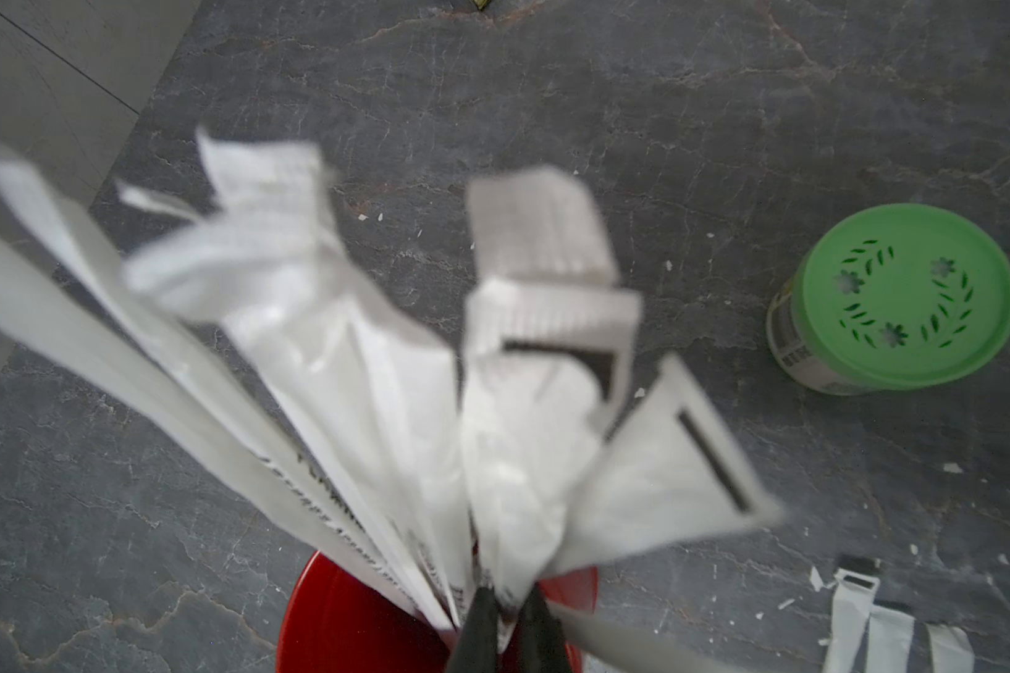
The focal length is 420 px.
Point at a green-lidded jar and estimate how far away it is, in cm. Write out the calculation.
Location: (896, 304)
Opposite edges: (882, 205), (899, 389)
Apparent span = sqrt((899 - 882)**2 + (389 - 205)**2) = 185 px
True span ~ 6.8 cm
Depth = focal length * true span / apparent span = 420 * 6.8 / 185 = 15.4 cm
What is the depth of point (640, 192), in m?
0.243
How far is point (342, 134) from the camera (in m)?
0.305
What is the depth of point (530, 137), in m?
0.266
